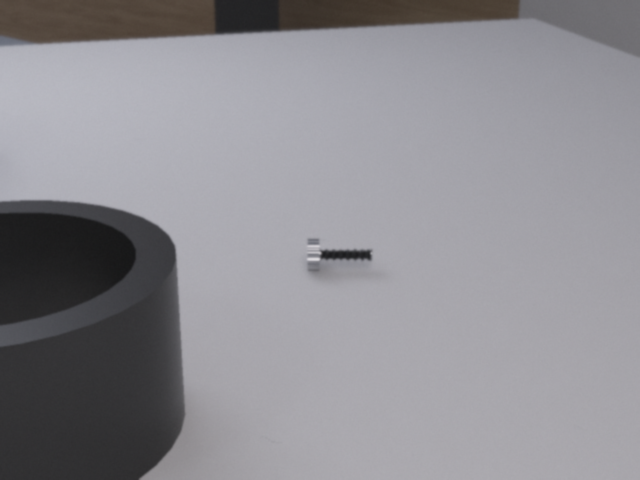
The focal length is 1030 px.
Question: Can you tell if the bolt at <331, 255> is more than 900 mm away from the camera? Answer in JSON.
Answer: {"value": false}

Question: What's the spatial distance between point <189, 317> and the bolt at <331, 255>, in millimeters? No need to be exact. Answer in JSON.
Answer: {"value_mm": 62}

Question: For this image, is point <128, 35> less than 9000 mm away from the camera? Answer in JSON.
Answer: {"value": true}

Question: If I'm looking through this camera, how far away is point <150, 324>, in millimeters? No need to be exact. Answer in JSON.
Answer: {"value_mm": 253}

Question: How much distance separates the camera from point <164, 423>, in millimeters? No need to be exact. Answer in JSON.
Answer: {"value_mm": 267}

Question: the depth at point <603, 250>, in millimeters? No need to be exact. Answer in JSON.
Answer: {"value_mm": 401}

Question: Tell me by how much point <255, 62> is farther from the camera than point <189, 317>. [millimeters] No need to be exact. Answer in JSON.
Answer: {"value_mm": 366}

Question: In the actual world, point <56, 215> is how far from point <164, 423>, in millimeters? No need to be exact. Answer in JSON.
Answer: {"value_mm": 75}

